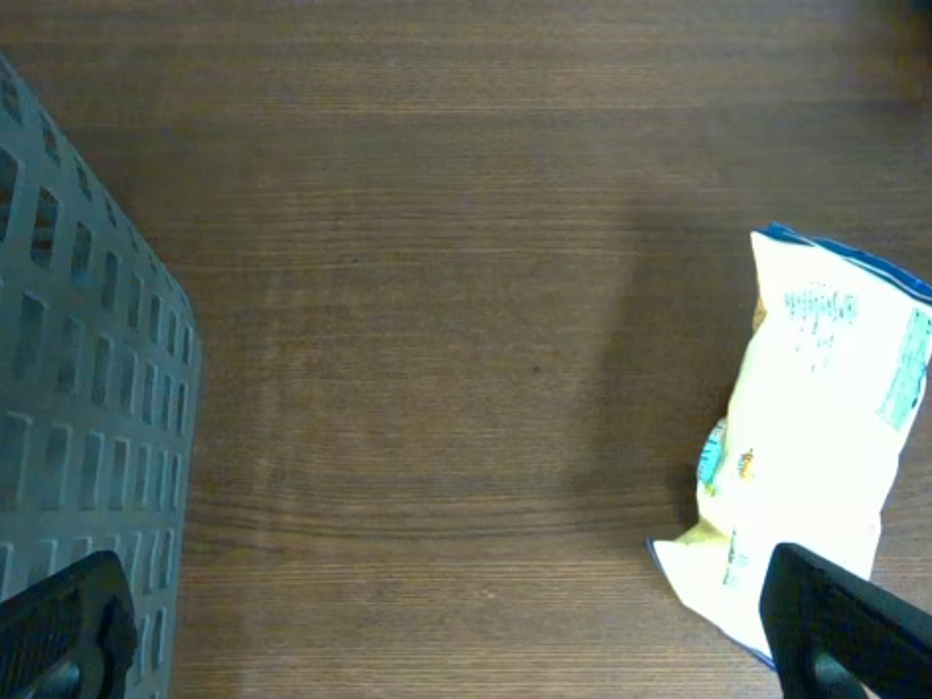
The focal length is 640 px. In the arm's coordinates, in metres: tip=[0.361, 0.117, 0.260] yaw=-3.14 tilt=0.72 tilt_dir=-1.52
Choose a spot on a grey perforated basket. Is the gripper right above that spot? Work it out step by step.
Grey perforated basket: pixel (10, 354)
Where the gripper would land: (471, 545)
Error right in the picture ≈ -0.131 m
Error up in the picture ≈ 0.056 m
Picture right, in the arm's axes = (cos(yaw), sin(yaw)) = (cos(-3.14), sin(-3.14)) = (-1.000, -0.002)
Picture up, in the arm's axes = (-sin(yaw), cos(yaw)) = (0.002, -1.000)
Move = error right × picture right + error up × picture up = -0.131 × (-1.000, -0.002) + 0.056 × (0.002, -1.000) = (0.131, -0.056) m
Target = tip + move = (0.361, 0.117) + (0.131, -0.056) = (0.492, 0.061) m
Distance to move = √(0.131² + (-0.056)²) = 0.142 m
Lined up (within 0.02 m)? 0.142 ≥ 0.02, so no
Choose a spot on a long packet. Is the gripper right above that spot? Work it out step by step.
Long packet: pixel (806, 443)
Where the gripper would land: (471, 545)
Error right in the picture ≈ 0.165 m
Error up in the picture ≈ 0.050 m
Picture right, in the arm's axes = (cos(yaw), sin(yaw)) = (cos(-3.14), sin(-3.14)) = (-1.000, -0.002)
Picture up, in the arm's axes = (-sin(yaw), cos(yaw)) = (0.002, -1.000)
Move = error right × picture right + error up × picture up = 0.165 × (-1.000, -0.002) + 0.050 × (0.002, -1.000) = (-0.165, -0.050) m
Target = tip + move = (0.361, 0.117) + (-0.165, -0.050) = (0.196, 0.067) m
Distance to move = √((-0.165)² + (-0.050)²) = 0.172 m
Lined up (within 0.02 m)? 0.172 ≥ 0.02, so no
